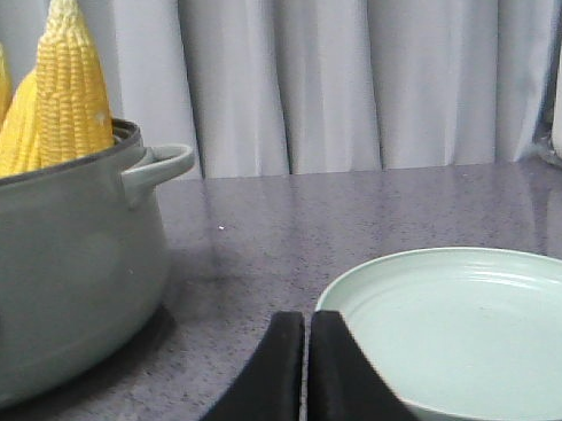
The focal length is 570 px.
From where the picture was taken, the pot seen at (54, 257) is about 30.7 centimetres away.
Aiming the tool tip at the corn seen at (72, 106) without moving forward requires 15.1 centimetres left and 0.2 centimetres up.
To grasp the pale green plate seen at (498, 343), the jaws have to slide right.
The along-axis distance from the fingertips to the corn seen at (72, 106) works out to 27.5 centimetres.
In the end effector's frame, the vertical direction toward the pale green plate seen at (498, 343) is down.
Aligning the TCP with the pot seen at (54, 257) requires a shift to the left.
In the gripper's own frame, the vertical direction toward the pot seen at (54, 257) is down.
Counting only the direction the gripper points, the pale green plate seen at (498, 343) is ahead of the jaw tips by 19.4 centimetres.
